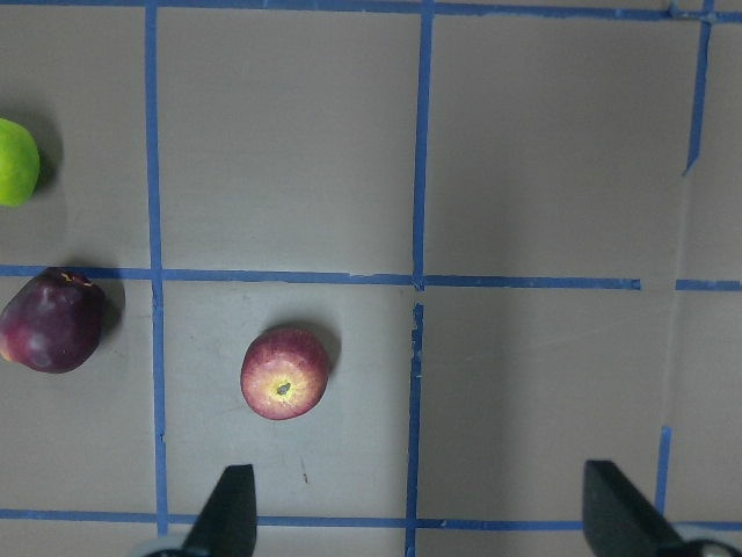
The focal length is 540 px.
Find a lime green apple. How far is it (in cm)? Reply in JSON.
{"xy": [19, 151], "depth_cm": 43.1}
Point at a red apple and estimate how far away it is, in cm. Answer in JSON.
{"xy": [284, 376], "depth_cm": 43.8}
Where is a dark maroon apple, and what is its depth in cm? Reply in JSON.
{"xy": [52, 319], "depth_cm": 42.7}
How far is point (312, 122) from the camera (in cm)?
47.7
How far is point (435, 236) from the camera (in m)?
0.489
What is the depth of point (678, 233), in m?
0.488
